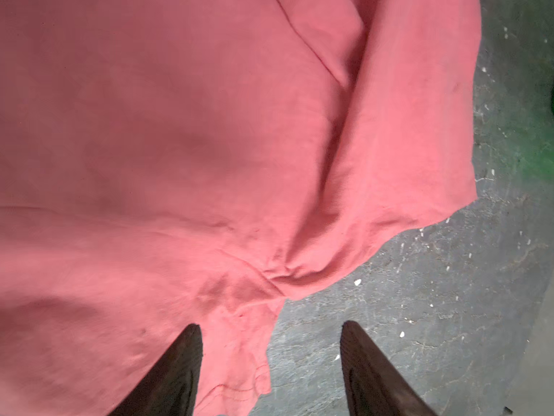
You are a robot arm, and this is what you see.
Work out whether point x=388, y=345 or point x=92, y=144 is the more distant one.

point x=388, y=345

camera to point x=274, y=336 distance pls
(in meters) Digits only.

0.196

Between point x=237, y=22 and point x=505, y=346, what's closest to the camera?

point x=237, y=22

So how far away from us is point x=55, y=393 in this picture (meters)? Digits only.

0.129

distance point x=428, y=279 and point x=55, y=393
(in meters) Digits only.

0.335

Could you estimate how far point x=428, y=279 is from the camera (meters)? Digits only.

0.290

